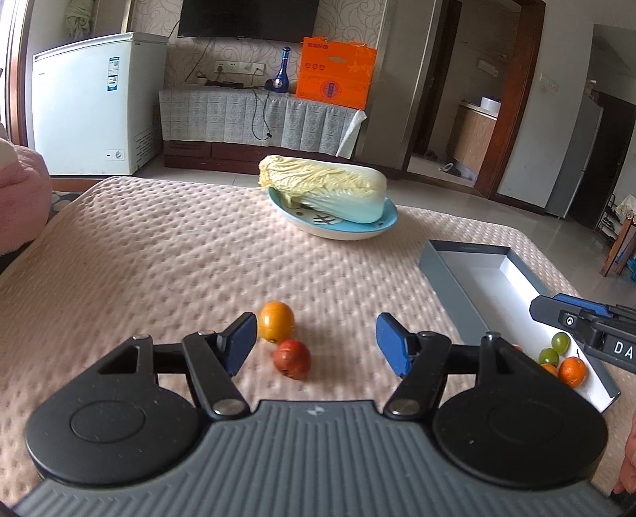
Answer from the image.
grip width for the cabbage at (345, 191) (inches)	3
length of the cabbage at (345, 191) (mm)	188
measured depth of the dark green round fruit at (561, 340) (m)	0.27
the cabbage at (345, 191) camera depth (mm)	410
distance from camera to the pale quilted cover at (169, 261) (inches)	12
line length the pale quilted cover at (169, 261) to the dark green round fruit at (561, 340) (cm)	49
